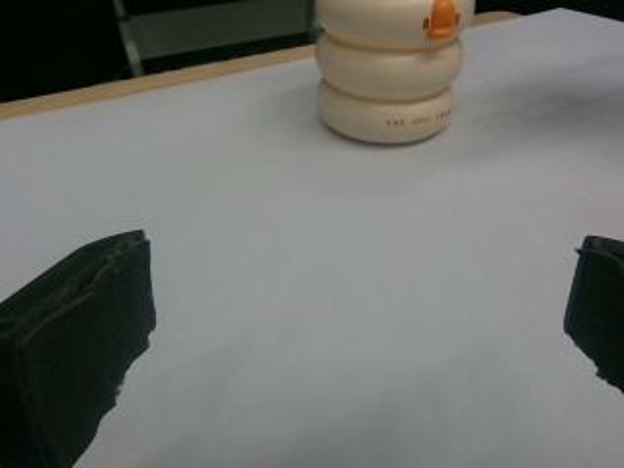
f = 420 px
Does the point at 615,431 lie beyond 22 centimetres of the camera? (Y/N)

N.

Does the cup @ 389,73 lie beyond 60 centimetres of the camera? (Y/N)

N.

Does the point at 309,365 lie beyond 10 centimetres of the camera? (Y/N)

Y.

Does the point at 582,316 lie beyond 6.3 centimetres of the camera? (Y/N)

Y.

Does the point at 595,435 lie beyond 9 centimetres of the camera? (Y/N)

Y.

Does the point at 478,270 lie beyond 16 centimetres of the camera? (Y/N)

Y.

